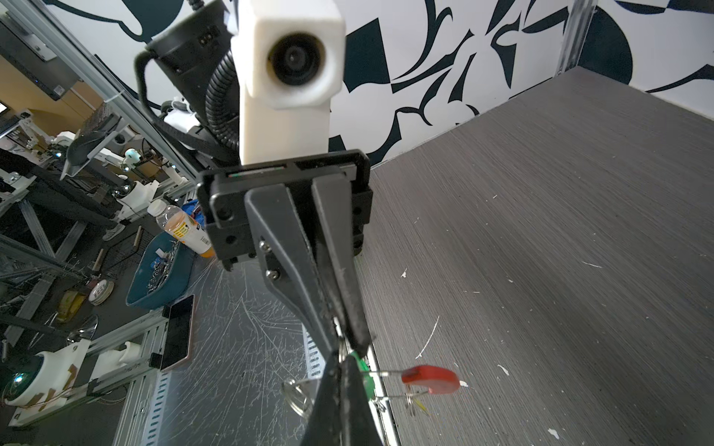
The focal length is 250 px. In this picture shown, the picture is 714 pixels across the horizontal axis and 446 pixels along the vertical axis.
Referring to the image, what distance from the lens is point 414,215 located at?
1.873 feet

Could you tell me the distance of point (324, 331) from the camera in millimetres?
98

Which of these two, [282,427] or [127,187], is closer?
[282,427]

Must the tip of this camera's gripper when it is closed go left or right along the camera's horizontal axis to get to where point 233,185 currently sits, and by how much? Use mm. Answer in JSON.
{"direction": "left", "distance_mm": 55}

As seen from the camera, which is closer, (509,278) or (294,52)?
(294,52)

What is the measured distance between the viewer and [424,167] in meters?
0.643

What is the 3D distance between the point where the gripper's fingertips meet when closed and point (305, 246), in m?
0.049

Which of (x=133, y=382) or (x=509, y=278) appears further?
(x=133, y=382)

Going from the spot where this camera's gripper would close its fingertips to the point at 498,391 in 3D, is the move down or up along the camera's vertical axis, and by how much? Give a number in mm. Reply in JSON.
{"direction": "down", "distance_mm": 168}

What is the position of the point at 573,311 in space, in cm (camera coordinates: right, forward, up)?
(34.7, 37.1, -11.9)

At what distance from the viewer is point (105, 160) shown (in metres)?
0.944

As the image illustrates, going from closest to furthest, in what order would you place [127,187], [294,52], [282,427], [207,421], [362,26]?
[294,52], [282,427], [207,421], [362,26], [127,187]

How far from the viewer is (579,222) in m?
0.436

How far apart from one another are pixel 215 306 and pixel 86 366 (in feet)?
1.312

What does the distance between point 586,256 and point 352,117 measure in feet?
1.832

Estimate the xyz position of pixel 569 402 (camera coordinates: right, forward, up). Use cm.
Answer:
(29.5, 32.1, -21.3)

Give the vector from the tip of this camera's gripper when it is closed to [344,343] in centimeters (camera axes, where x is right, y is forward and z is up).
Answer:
(0.3, 0.7, 0.6)

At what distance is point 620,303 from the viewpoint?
0.358m

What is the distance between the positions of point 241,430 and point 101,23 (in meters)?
0.727

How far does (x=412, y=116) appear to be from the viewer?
0.712 meters

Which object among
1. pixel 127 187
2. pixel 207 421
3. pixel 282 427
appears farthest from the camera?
pixel 127 187

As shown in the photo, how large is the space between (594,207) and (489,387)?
35.1 cm

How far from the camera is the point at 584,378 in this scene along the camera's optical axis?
1.079ft

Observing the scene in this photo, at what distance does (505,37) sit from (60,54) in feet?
3.088

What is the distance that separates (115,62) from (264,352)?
612mm

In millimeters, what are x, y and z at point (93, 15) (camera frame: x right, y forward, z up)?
(-433, 439, 349)

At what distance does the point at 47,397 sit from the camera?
1.930 ft
